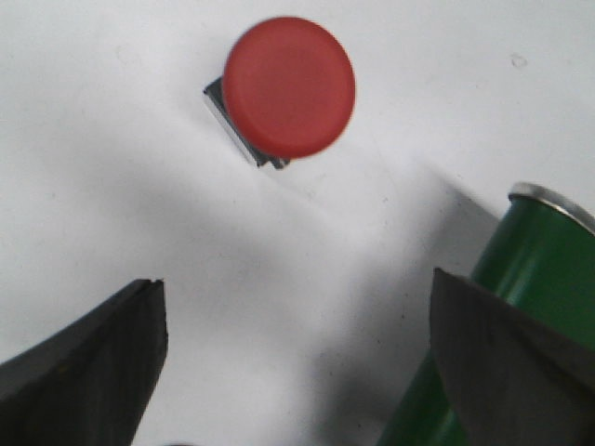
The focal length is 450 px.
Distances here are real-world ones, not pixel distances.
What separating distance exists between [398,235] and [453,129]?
0.191 feet

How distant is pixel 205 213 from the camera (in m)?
0.198

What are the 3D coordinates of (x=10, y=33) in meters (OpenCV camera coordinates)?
(-0.110, -0.065, 0.175)

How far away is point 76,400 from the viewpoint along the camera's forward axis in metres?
0.072

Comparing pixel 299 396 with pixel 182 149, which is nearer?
pixel 182 149

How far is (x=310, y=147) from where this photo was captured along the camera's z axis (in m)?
0.129

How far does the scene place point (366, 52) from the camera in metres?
0.209

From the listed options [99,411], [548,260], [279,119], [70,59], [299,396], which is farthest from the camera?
[299,396]

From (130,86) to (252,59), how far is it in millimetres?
85

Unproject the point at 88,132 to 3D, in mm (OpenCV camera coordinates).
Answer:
(-84, -28, 184)

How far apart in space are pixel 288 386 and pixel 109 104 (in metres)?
0.147

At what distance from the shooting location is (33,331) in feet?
0.608

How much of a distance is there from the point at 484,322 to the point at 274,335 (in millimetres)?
132

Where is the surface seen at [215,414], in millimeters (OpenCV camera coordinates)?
(-37, 95, 206)

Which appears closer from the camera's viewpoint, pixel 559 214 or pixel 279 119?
pixel 279 119

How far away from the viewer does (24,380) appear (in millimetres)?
67

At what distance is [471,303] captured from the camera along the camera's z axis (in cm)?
9.9

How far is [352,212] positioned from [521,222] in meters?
0.074

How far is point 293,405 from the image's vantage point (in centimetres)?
21.4

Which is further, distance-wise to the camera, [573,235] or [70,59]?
[70,59]

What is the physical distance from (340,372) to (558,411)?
0.522ft

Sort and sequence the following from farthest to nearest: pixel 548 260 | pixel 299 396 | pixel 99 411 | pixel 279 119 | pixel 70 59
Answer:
pixel 299 396 > pixel 70 59 > pixel 548 260 > pixel 279 119 > pixel 99 411

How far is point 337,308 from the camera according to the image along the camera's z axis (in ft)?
0.708
